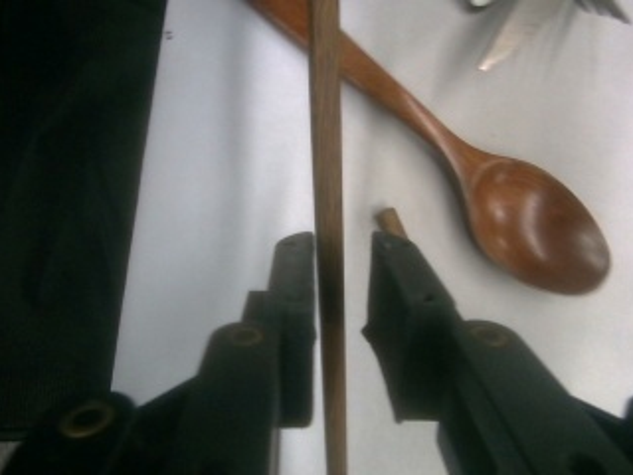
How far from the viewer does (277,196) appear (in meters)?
0.159

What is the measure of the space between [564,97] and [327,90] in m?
0.136

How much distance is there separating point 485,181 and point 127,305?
0.137m

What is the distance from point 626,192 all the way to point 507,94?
0.071m

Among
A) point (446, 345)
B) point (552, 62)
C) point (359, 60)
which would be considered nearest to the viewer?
point (446, 345)

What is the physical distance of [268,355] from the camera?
2.56 inches

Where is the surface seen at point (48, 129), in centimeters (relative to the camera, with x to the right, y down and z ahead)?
(-11.4, -4.6, 17.8)

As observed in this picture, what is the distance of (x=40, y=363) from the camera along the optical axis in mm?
217

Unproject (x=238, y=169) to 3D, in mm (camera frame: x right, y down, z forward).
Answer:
(-28, -25, 155)

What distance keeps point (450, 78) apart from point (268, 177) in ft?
0.266

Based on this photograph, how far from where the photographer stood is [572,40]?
0.583 ft

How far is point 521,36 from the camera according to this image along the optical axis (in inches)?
5.86

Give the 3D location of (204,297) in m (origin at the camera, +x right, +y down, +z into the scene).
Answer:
(-0.041, 0.022, 0.157)

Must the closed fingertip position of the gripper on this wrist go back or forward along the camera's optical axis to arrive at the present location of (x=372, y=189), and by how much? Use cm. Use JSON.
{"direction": "forward", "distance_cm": 5.3}

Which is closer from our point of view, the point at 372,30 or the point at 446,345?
the point at 446,345

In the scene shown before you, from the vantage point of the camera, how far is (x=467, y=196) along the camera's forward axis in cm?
16.2

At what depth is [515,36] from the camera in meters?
0.149

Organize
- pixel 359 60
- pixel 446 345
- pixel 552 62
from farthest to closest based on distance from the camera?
pixel 552 62 > pixel 359 60 > pixel 446 345

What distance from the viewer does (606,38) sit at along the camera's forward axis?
0.181m

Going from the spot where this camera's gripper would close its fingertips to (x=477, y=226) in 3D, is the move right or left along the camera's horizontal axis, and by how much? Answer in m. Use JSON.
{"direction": "right", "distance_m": 0.055}

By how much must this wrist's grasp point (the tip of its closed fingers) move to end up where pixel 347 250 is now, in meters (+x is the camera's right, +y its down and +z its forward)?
(0.006, -0.001, 0.054)

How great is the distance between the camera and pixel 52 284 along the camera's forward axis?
186 mm

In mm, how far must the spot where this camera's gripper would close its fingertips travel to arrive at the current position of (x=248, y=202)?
57

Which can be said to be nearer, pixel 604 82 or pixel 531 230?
pixel 531 230

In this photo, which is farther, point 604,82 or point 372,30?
point 604,82

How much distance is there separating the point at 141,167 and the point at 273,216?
50 millimetres

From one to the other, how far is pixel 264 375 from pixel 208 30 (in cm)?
13.0
